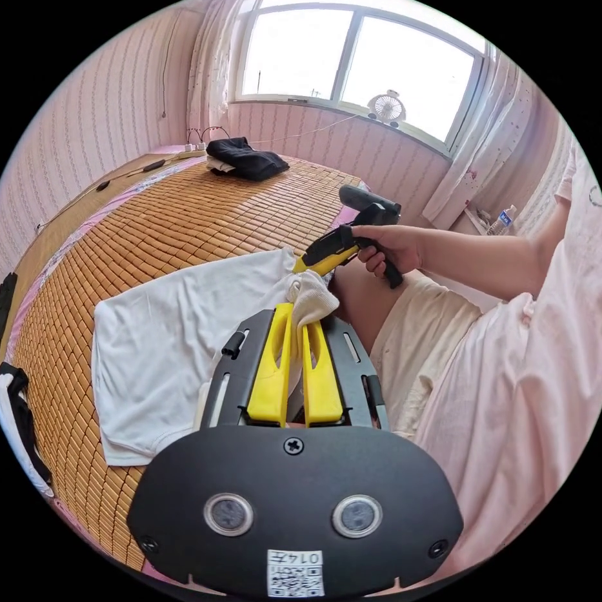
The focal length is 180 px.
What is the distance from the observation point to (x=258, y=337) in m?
0.09

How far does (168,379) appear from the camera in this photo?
24.3cm

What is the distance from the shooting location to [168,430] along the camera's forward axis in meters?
0.20

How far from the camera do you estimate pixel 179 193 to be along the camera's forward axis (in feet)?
1.91

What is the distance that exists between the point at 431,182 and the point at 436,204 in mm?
231

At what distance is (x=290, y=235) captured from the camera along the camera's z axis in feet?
1.64

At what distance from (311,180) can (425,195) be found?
118.2 centimetres

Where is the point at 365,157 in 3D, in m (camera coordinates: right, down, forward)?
(0.552, -1.227, 1.217)

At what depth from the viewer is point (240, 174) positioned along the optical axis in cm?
67.9

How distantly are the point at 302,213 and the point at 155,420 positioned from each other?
2.187 ft

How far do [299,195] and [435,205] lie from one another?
1246mm

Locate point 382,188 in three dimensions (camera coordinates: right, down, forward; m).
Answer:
(0.731, -1.002, 1.350)

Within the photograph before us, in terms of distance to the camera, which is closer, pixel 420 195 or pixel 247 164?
pixel 247 164

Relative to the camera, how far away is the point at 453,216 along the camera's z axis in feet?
3.44

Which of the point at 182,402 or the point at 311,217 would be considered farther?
the point at 311,217

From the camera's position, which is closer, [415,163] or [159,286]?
[159,286]

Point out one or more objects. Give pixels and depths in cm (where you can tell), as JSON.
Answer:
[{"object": "bamboo mat", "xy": [182, 213], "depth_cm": 50.5}, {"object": "white long sleeve", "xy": [163, 336]}, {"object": "ribbed white cuff", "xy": [311, 297]}]

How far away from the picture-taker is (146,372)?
0.24 meters
